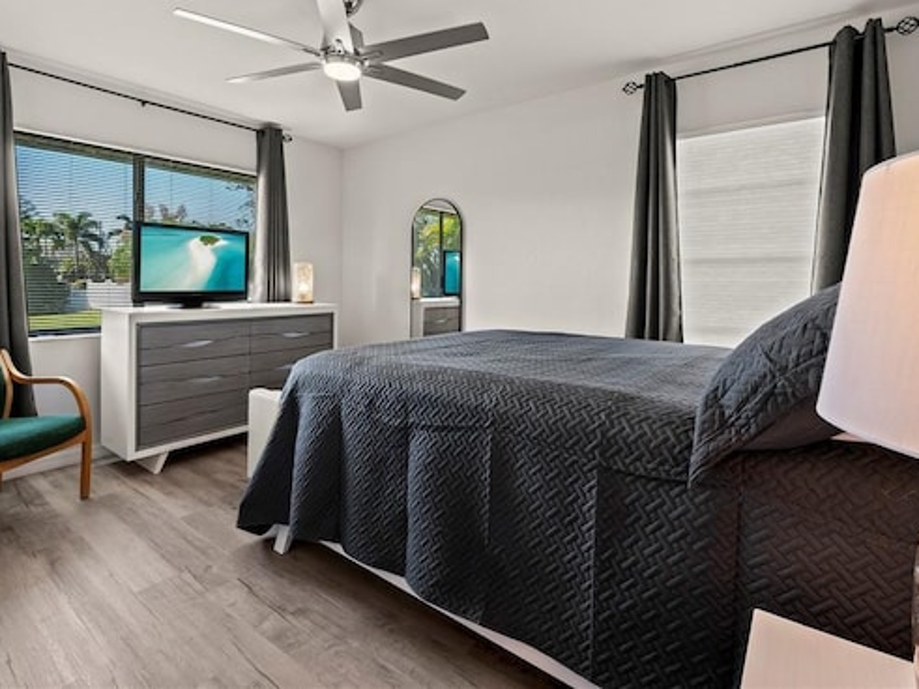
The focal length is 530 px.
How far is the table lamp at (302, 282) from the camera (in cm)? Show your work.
Edges: (303, 261), (302, 303)
Actual span ≈ 35.2 cm
Span in pixels = √((303 - 302)² + (303 - 261)²) = 42 px
Distance from the camera = focal length × actual span / span in pixels = 530 × 35.2 / 42 = 444.2 cm
